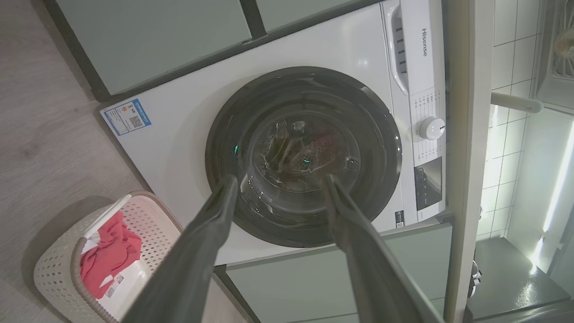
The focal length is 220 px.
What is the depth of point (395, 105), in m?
0.502
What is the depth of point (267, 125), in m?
0.549
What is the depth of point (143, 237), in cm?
54.3
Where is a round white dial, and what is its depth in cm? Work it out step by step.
Pixel: (431, 130)
Opposite edges: (428, 139), (436, 117)
Apparent size = √((436 - 428)² + (139 - 117)²) = 23 px
Real size ≈ 5.4 cm
Depth = focal length · real size / apparent size = 220 · 5.4 / 23 = 51.7 cm
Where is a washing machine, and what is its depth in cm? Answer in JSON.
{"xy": [314, 106], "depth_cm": 51.2}
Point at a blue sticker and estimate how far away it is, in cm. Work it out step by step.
Pixel: (126, 117)
Opposite edges: (122, 104), (131, 130)
Apparent size = √((131 - 122)² + (130 - 104)²) = 28 px
Real size ≈ 6.8 cm
Depth = focal length · real size / apparent size = 220 · 6.8 / 28 = 53.4 cm
